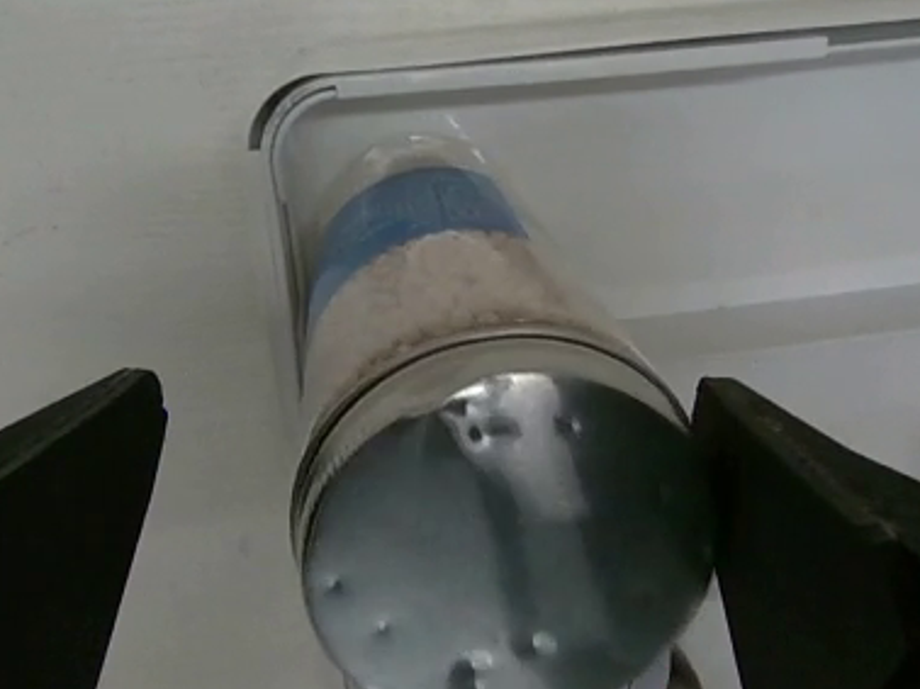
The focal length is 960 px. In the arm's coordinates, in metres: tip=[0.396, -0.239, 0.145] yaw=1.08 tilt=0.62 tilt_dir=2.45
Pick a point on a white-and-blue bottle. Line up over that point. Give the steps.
White-and-blue bottle: pixel (429, 307)
Where the gripper would land: (421, 396)
Offset right in the image ≈ 0.001 m
Offset up in the image ≈ 0.014 m
Image right, in the arm's axes = (cos(yaw), sin(yaw)) = (cos(1.08), sin(1.08)) = (0.471, 0.882)
Image up, in the arm's axes = (-sin(yaw), cos(yaw)) = (-0.882, 0.471)
Move = offset right × image right + offset up × image up = 0.001 × (0.471, 0.882) + 0.014 × (-0.882, 0.471) = (-0.012, 0.007) m
Target = tip + move = (0.396, -0.239) + (-0.012, 0.007) = (0.384, -0.232) m
Distance to move = √((-0.012)² + 0.007²) = 0.014 m
Already lined up (within 0.02 m)? 0.014 < 0.02, so yes
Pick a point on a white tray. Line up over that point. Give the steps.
White tray: pixel (719, 62)
Where the gripper would land: (421, 396)
Offset right in the image ≈ 0.077 m
Offset up in the image ≈ 0.047 m
Image right, in the arm's axes = (cos(yaw), sin(yaw)) = (cos(1.08), sin(1.08)) = (0.471, 0.882)
Image up, in the arm's axes = (-sin(yaw), cos(yaw)) = (-0.882, 0.471)
Move = offset right × image right + offset up × image up = 0.077 × (0.471, 0.882) + 0.047 × (-0.882, 0.471) = (-0.005, 0.090) m
Target = tip + move = (0.396, -0.239) + (-0.005, 0.090) = (0.391, -0.149) m
Distance to move = √((-0.005)² + 0.090²) = 0.090 m
Already lined up (within 0.02 m)? 0.090 ≥ 0.02, so no
